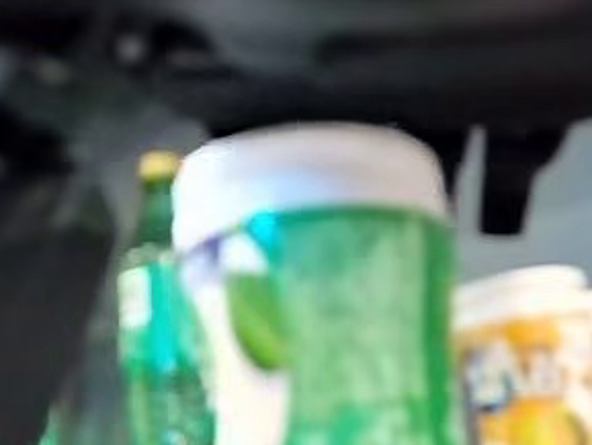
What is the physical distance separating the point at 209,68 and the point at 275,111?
0.058 feet

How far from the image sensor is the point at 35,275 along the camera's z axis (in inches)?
2.81

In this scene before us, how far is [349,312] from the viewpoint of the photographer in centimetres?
8.9

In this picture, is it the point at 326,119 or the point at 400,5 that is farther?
the point at 326,119

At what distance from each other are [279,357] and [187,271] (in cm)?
2.2

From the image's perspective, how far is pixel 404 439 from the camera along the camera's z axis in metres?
0.09

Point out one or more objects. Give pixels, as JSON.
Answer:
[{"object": "yellow tub", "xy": [529, 405]}, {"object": "green tub", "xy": [334, 392]}]

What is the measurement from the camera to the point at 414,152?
0.313 feet

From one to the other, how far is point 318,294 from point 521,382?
0.394 feet

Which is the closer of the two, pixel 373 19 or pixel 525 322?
pixel 373 19

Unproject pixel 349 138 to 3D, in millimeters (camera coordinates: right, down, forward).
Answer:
(8, -12, 92)

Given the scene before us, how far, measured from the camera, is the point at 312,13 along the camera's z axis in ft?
0.18

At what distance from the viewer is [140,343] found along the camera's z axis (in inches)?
14.73

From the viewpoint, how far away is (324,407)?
0.290 feet

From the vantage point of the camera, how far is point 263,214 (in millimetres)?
93

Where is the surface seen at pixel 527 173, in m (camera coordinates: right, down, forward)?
(0.041, -0.009, 0.106)

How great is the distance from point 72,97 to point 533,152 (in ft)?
0.23

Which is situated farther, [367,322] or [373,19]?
[367,322]
